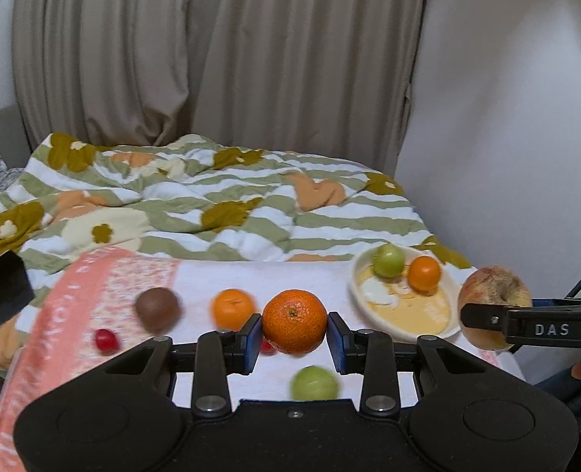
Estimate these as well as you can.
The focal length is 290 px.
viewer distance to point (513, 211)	71 cm
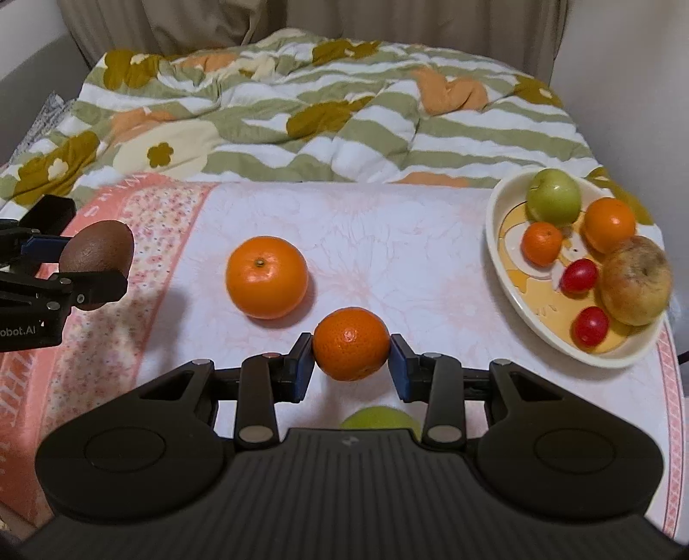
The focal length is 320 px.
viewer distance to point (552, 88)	95 cm
